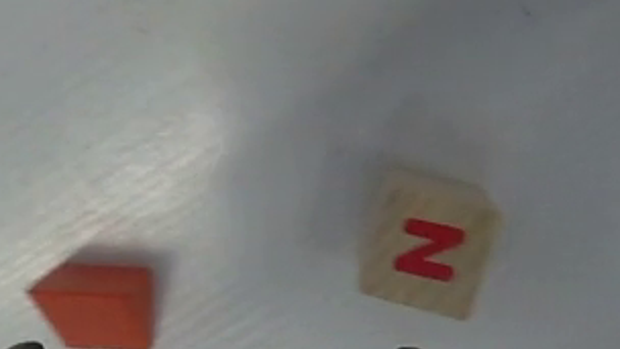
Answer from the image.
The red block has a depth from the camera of 22.7 cm.
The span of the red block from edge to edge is 3.5 cm.
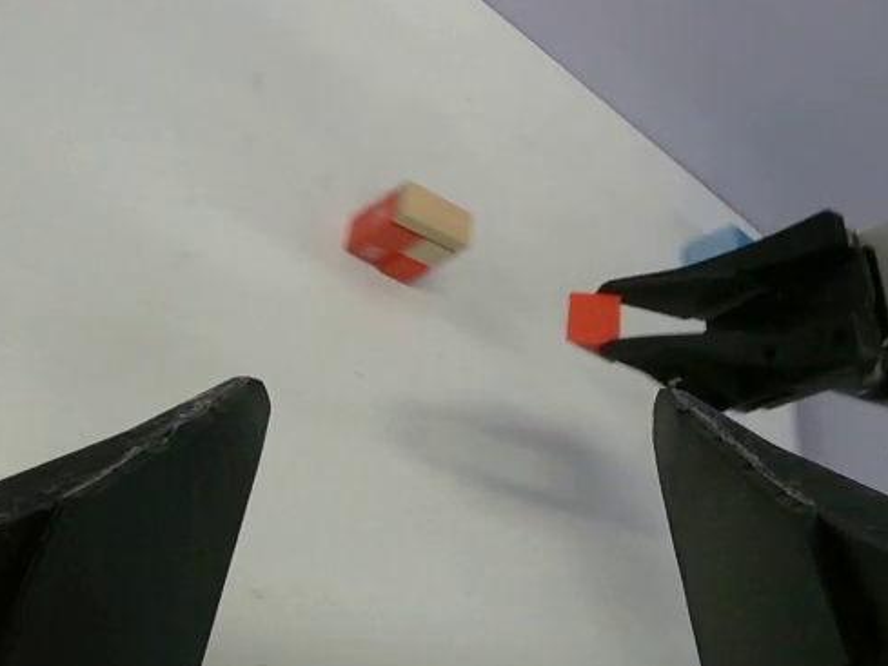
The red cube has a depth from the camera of 37.0 cm.
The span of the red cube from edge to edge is 2.7 cm.
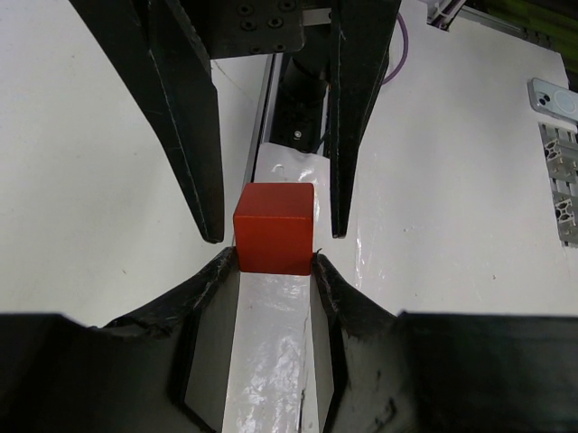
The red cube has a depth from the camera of 13.5 cm.
